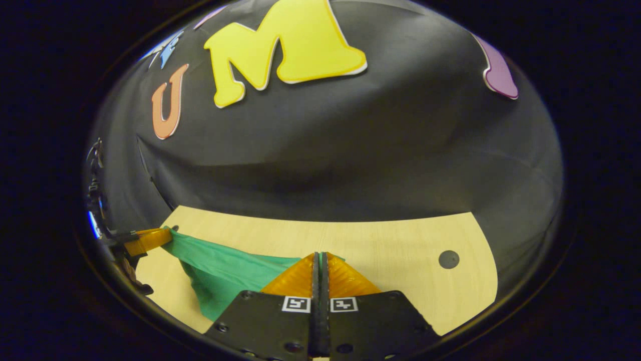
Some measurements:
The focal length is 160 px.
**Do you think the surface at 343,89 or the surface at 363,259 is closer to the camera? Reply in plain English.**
Between the surface at 343,89 and the surface at 363,259, the lens is nearest to the surface at 343,89.

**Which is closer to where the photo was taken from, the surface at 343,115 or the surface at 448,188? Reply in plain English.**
From the camera's viewpoint, the closer of the surface at 343,115 and the surface at 448,188 is the surface at 343,115.

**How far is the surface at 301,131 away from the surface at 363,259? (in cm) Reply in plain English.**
The direct distance between the surface at 301,131 and the surface at 363,259 works out to 30.1 centimeters.

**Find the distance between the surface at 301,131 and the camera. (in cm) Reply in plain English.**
From the look of it, the surface at 301,131 is 27.4 centimeters from the camera.

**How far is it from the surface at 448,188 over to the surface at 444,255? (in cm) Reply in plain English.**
The Euclidean distance from the surface at 448,188 to the surface at 444,255 measures 16.8 centimeters.

